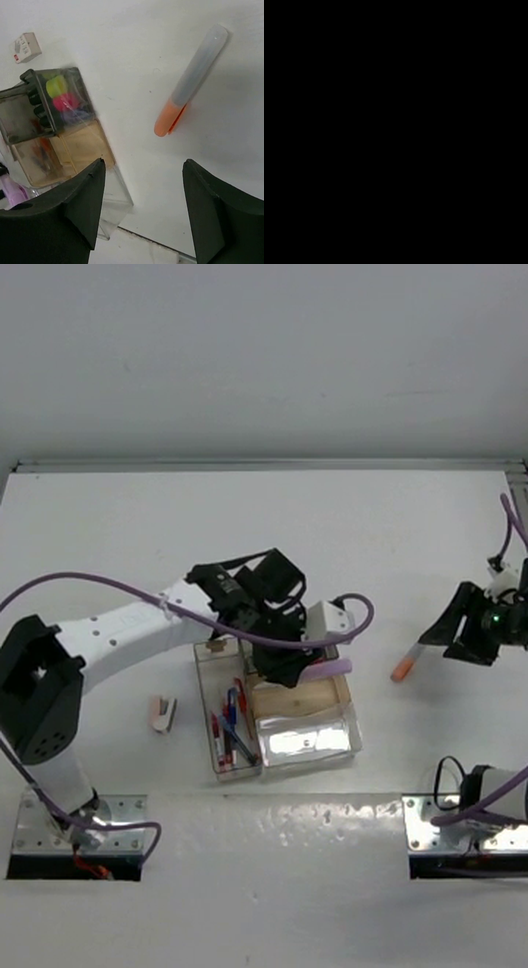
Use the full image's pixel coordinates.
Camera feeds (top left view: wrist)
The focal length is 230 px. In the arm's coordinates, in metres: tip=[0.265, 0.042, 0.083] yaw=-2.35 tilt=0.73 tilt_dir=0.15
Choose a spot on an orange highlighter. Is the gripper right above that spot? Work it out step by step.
Orange highlighter: pixel (190, 82)
Where the gripper would land: (202, 116)
Offset right in the image: about -0.011 m
Offset up in the image: about 0.035 m
Image right, in the arm's axes = (cos(yaw), sin(yaw)) = (cos(-2.35), sin(-2.35)) = (-0.703, -0.711)
Image up, in the arm's axes = (-sin(yaw), cos(yaw)) = (0.711, -0.703)
Move = offset right * image right + offset up * image up = -0.011 * (-0.703, -0.711) + 0.035 * (0.711, -0.703) = (0.033, -0.017) m
Target = tip + move = (0.265, 0.042) + (0.033, -0.017) = (0.298, 0.025) m
Distance to move = sqrt(0.033^2 + (-0.017)^2) = 0.037 m
Lined up (within 0.02 m)? 0.037 >= 0.02, so no
